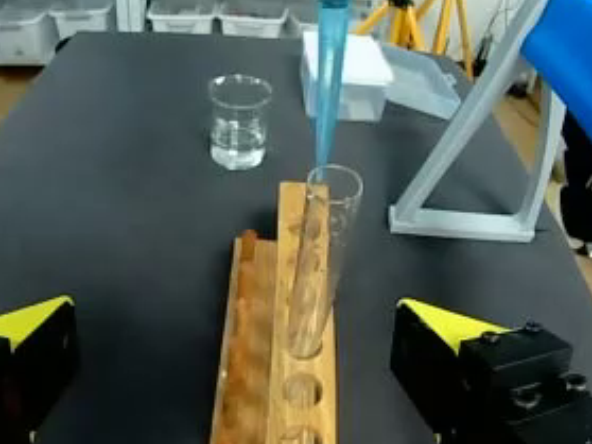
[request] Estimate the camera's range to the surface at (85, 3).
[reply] About 178.7 centimetres.
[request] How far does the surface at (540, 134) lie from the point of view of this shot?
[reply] About 36.3 centimetres from the camera.
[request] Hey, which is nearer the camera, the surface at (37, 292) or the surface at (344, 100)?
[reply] The surface at (37, 292).
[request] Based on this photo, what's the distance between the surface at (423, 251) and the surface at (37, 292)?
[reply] About 35.0 centimetres.
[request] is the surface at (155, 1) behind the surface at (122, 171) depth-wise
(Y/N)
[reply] Y.
